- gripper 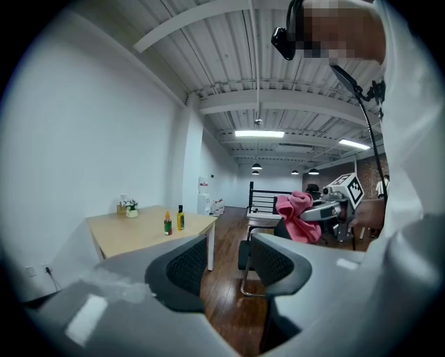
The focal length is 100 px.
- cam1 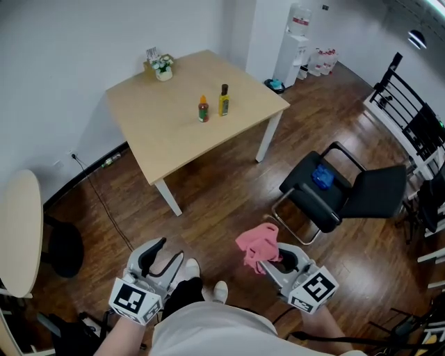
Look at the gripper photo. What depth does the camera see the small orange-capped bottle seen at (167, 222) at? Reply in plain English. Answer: It's roughly 0.67 m from the lens.
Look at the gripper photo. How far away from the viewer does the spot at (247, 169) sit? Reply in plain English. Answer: Somewhere near 5.05 m.
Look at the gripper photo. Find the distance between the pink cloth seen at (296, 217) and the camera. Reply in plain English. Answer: It's roughly 0.20 m from the lens.
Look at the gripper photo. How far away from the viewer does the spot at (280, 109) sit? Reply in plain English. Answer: Maybe 2.03 m.
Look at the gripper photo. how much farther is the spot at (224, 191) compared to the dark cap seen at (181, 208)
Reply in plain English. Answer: Estimated 3.92 m.
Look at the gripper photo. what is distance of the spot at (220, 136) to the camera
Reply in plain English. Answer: Somewhere near 3.61 m.
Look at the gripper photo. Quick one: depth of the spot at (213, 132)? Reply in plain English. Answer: The camera is 3.06 m from the spot at (213, 132).
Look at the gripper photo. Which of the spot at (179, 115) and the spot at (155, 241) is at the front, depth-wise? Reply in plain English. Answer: The spot at (155, 241) is nearer.
